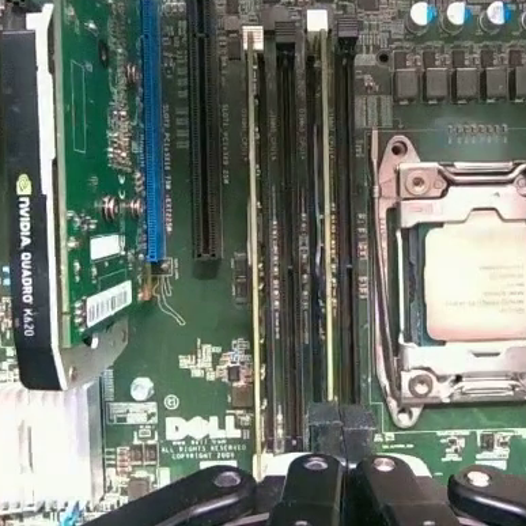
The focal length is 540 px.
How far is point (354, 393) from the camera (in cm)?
18.8
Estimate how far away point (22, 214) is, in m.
0.120
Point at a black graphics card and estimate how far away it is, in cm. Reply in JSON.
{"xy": [37, 200], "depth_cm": 12.0}
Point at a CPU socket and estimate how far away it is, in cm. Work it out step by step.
Location: (487, 282)
Edge pixels: (482, 162), (486, 401)
Apparent span = √((486 − 482)² + (401 − 162)²) = 239 px
Real span ≈ 8.3 cm
Distance = focal length × real span / apparent span = 540 × 8.3 / 239 = 18.8 cm
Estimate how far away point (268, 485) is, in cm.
10.4
